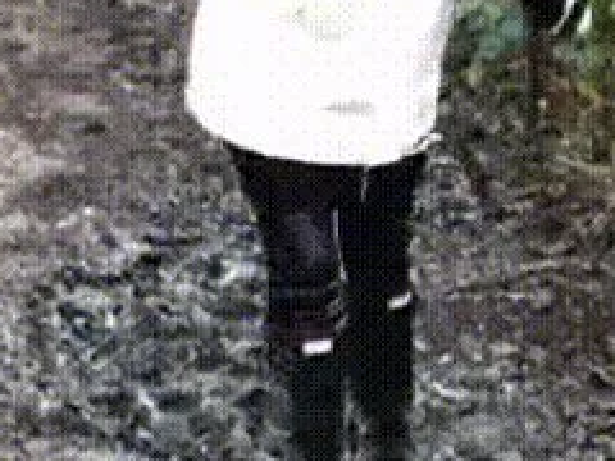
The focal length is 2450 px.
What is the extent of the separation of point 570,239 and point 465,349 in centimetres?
64

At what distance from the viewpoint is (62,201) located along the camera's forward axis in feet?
21.4

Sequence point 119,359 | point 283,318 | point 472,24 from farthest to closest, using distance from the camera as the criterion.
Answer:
1. point 472,24
2. point 119,359
3. point 283,318

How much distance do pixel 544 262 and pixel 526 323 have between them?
349mm

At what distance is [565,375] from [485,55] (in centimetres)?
130

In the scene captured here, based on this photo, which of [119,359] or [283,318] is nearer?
[283,318]

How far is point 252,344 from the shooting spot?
5583mm

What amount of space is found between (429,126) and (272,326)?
0.45 meters

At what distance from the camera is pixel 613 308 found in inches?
225

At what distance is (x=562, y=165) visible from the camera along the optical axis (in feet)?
20.9

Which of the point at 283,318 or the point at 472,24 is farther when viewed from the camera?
the point at 472,24

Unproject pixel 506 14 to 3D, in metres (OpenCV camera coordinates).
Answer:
(0.52, -0.57, 6.45)

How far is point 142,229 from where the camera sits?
633 cm

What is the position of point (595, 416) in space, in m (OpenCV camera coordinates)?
(0.62, 0.40, 5.24)

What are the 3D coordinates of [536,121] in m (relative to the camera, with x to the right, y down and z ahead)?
(0.62, -0.30, 6.66)

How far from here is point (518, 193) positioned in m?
6.44

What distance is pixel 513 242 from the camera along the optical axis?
244 inches

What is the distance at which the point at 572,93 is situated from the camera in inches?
257

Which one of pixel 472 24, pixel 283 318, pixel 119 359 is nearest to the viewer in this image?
pixel 283 318

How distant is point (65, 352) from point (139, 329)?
8.1 inches

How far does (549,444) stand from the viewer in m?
5.11

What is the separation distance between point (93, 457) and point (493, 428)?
84 cm
